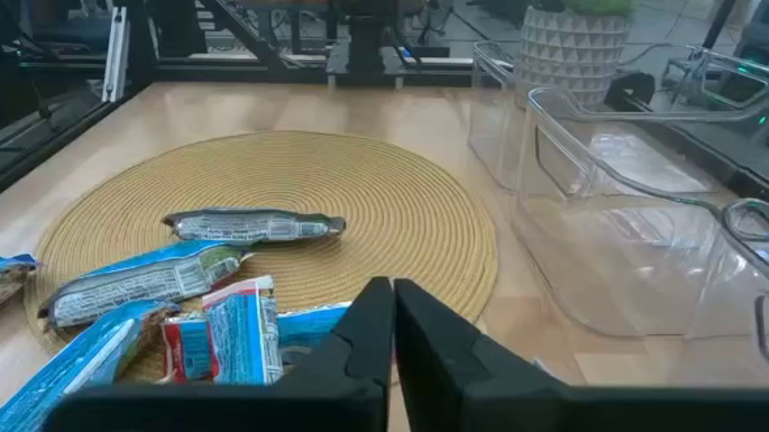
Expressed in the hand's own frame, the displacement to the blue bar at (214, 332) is 80 mm to the left, 69 mm down and 91 mm forward.
